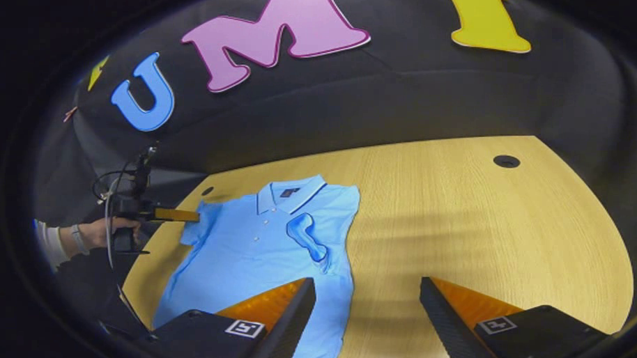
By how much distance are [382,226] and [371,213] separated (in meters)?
0.038

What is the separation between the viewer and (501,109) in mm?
342

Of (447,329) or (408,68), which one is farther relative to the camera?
(408,68)

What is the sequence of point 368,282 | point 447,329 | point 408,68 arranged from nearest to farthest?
point 447,329 < point 368,282 < point 408,68

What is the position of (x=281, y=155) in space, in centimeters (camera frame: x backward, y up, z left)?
(-63.7, 8.2, 11.6)

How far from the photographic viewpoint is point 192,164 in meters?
0.713

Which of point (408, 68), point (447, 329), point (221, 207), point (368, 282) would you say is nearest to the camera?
point (447, 329)

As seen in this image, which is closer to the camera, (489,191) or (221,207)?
(489,191)

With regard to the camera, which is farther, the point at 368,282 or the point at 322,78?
the point at 322,78

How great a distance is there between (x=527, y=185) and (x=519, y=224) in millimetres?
123

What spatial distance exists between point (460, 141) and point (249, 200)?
0.558 meters

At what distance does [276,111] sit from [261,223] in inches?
12.19

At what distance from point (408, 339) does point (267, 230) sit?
0.322 m

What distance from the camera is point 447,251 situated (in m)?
0.225

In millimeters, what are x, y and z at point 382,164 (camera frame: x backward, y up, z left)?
(-456, 40, -141)

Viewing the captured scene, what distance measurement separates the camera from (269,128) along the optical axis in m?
0.556

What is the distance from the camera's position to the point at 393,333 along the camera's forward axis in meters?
0.159

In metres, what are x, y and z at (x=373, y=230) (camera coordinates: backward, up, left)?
(-0.306, -0.089, -0.082)

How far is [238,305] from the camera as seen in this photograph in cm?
9.3

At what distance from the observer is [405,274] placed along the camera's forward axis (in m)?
0.223

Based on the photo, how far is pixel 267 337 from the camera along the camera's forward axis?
2.49 inches

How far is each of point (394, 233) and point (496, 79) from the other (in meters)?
0.468

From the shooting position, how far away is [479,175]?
316mm
